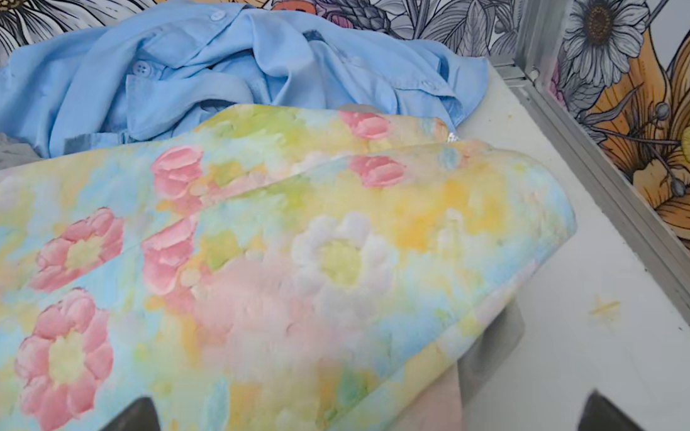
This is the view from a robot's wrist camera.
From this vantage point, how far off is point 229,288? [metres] 0.194 m.
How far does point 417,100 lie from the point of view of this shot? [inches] 13.9 in.
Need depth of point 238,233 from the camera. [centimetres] 20.5 cm.
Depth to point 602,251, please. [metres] 0.297 m.
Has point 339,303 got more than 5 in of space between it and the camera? Yep.
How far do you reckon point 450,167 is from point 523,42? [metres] 0.362 m.
